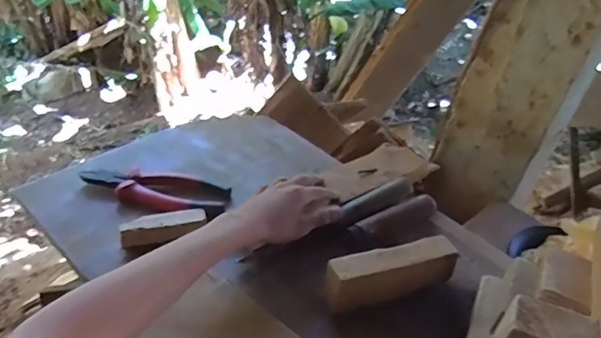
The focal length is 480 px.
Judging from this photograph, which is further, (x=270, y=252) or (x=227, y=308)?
(x=270, y=252)

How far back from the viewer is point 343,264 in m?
0.457

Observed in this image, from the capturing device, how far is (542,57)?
0.665 meters

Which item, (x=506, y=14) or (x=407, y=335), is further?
(x=506, y=14)

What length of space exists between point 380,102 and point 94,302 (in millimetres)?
844

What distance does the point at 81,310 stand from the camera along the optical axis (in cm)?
32.7

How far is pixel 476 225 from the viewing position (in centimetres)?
73.5

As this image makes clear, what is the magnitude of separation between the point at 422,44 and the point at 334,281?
683 mm

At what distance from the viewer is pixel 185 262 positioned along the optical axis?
15.73 inches

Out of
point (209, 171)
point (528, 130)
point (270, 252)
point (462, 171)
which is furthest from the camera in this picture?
point (462, 171)

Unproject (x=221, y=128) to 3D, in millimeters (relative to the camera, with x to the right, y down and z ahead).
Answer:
(-119, -60, 719)

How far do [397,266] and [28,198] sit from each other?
43.2 cm

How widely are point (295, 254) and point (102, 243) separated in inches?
8.57

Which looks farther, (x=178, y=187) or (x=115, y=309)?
(x=178, y=187)

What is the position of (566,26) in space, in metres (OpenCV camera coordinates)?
(0.351, -0.188, 0.629)

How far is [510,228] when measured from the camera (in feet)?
2.287

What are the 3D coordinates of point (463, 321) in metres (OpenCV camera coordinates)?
(0.164, 0.153, 0.480)

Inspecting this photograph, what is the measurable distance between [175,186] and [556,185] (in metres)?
2.151

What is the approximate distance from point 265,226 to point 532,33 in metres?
0.469

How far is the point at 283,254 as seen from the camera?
1.730ft

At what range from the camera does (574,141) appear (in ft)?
6.799

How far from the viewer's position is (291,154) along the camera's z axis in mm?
694

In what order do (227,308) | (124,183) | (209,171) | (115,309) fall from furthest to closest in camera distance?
(209,171), (124,183), (227,308), (115,309)
